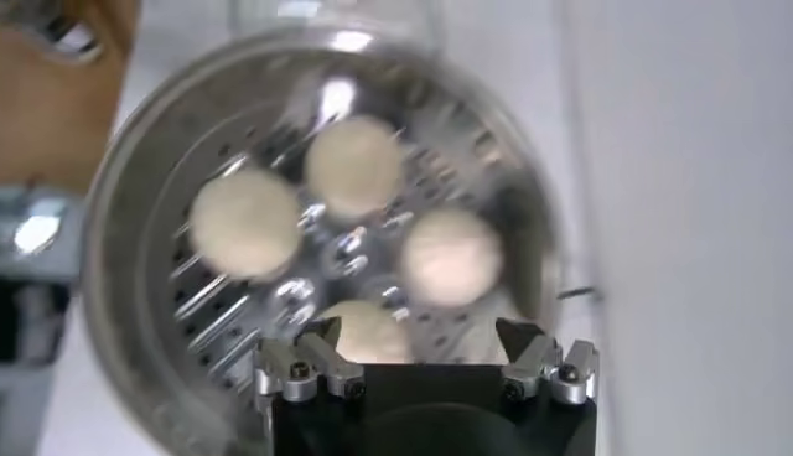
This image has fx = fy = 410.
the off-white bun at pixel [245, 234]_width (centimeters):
7.2
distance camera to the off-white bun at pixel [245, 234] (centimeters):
28.1
